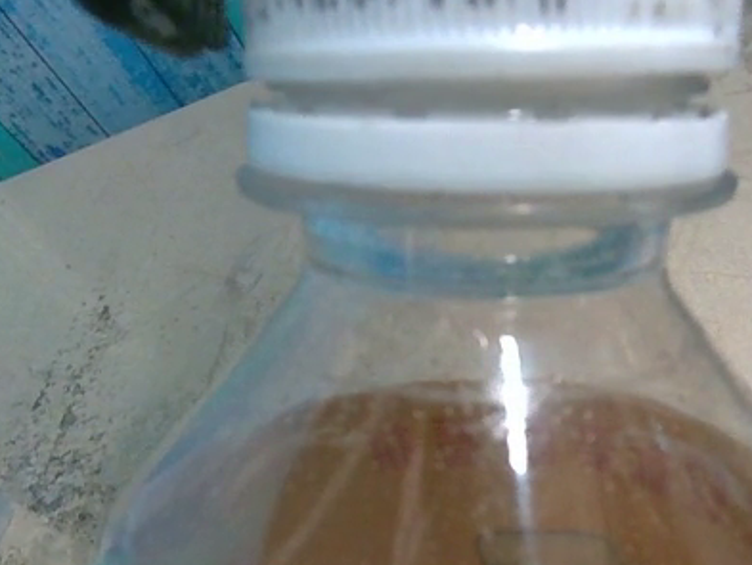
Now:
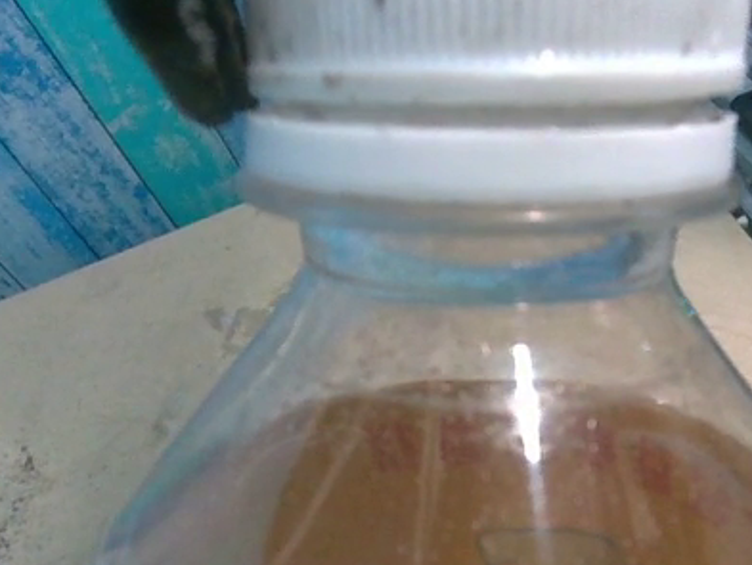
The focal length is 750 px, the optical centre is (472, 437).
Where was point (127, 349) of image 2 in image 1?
[204, 200]
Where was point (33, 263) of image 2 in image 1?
[117, 109]
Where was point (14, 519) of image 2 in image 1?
[89, 367]
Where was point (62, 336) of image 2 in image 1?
[142, 184]
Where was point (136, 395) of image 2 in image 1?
[211, 247]
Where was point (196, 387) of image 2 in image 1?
[271, 241]
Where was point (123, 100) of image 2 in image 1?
out of view
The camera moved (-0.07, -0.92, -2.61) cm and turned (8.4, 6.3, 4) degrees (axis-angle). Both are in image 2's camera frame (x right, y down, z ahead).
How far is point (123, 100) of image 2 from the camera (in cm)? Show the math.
Same point in image 1: out of view, so can't triangulate
Estimated depth ≈ 59.2 cm
